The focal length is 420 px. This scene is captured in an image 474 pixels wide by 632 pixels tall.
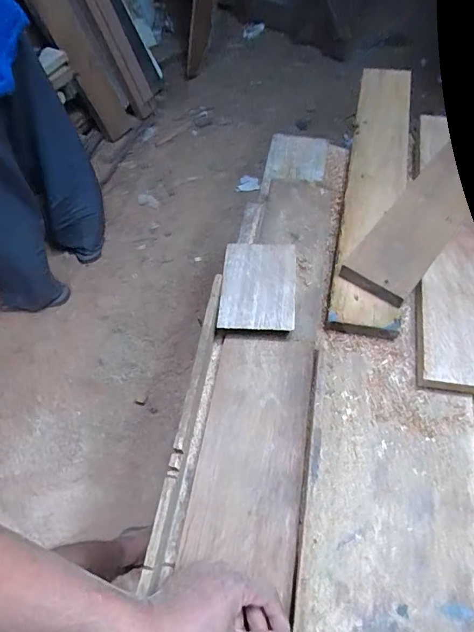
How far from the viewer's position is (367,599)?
1.592 feet

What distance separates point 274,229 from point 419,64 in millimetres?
2258

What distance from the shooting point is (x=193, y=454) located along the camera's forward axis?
0.534 meters

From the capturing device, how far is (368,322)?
64.1 centimetres

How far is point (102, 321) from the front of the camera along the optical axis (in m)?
1.403

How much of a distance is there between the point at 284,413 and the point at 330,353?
0.506 ft

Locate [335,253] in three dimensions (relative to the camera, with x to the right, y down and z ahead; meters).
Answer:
(0.170, -0.108, 0.731)

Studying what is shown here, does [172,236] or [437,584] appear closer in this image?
[437,584]

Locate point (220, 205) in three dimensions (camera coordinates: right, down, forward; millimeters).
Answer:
(-66, -446, 1718)

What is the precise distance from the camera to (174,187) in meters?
1.728

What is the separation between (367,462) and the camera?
1.851 feet

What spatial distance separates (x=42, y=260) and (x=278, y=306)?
102.8 cm

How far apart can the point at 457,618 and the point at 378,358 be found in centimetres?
32.1

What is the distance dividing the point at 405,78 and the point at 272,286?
0.706 meters

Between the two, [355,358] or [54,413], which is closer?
[355,358]

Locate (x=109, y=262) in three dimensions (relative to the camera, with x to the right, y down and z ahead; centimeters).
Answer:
(-45.8, -19.2, 152.0)

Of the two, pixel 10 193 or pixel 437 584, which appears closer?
pixel 437 584

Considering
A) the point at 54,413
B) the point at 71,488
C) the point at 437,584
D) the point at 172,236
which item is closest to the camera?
the point at 437,584

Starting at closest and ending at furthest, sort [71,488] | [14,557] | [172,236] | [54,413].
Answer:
[14,557]
[71,488]
[54,413]
[172,236]

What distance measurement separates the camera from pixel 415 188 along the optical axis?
757 mm

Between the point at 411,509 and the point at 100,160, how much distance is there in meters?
1.717

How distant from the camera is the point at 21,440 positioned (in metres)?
1.203

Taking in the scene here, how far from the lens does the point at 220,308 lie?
59.3 cm
